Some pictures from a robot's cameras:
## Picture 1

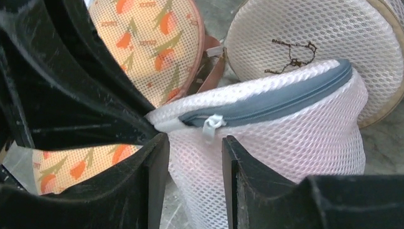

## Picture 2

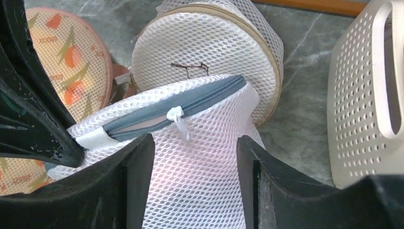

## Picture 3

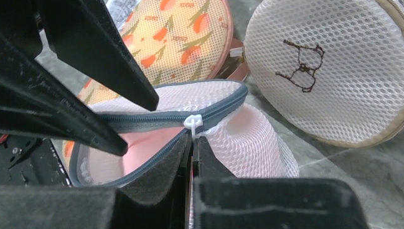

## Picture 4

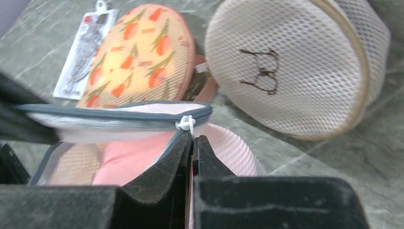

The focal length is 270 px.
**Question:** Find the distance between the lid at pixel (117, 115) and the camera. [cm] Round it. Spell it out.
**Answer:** Fourteen centimetres

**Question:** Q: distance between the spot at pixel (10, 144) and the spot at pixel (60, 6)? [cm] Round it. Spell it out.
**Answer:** Thirty centimetres

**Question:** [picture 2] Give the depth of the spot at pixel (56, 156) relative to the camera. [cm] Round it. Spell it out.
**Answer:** Eighteen centimetres

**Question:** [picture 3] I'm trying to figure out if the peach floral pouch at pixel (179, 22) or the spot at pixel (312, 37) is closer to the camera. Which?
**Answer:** The spot at pixel (312, 37)

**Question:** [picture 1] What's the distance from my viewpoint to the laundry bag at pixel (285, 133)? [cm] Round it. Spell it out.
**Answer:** Fifteen centimetres

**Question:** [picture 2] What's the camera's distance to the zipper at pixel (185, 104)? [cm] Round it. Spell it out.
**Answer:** Seventeen centimetres

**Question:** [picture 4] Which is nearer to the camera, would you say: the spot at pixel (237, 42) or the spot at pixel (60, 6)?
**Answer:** The spot at pixel (237, 42)

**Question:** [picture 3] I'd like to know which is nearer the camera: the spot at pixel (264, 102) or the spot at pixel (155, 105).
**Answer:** The spot at pixel (155, 105)

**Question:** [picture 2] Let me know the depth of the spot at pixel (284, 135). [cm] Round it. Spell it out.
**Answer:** Thirty-five centimetres

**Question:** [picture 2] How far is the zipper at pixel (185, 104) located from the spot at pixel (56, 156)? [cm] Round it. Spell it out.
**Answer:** Nine centimetres

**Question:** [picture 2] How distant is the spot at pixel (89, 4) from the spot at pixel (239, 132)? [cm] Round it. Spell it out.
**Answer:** Thirty-two centimetres

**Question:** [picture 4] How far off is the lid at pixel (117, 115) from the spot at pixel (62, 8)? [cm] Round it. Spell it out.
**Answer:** Fifty-three centimetres

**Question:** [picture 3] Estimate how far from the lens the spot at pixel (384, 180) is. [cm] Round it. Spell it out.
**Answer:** Twenty-six centimetres

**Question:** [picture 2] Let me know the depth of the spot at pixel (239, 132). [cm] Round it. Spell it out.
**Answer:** Twenty-one centimetres

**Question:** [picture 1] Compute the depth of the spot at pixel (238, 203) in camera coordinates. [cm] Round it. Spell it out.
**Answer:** Nine centimetres

